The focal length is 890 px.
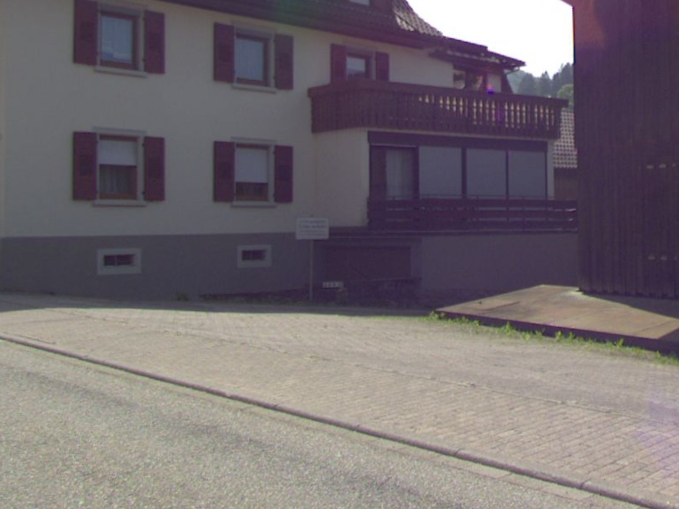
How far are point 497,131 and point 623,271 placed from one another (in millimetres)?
9818

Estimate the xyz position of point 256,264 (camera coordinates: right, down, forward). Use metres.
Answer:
(-2.08, 0.23, 24.18)

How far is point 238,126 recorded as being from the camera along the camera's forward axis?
2372cm

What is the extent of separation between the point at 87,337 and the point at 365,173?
13.1 metres

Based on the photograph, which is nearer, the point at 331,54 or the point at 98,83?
the point at 98,83

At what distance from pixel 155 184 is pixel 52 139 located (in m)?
2.49

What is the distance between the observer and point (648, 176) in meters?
15.7

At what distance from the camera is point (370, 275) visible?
2362 cm

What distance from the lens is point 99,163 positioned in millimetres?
21742

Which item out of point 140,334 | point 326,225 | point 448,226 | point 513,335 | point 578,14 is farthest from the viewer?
point 448,226

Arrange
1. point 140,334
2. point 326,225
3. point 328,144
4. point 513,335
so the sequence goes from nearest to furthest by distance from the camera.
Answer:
point 140,334 < point 513,335 < point 326,225 < point 328,144

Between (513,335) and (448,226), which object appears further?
(448,226)

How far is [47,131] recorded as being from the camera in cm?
2090

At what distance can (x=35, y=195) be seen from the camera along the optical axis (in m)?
20.8

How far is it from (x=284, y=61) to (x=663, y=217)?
12403 millimetres

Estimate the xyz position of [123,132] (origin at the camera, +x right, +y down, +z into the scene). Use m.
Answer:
(-4.91, -2.81, 21.95)

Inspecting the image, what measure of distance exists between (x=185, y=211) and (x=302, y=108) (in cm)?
442

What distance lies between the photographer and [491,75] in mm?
29570

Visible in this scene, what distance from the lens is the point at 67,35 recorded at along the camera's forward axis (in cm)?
2116

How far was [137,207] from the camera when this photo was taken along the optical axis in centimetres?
2211

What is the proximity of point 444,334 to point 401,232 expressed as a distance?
8.18 metres

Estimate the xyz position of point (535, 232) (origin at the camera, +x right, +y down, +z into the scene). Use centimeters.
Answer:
(521, -54, 2323)

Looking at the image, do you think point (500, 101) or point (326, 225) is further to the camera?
point (500, 101)
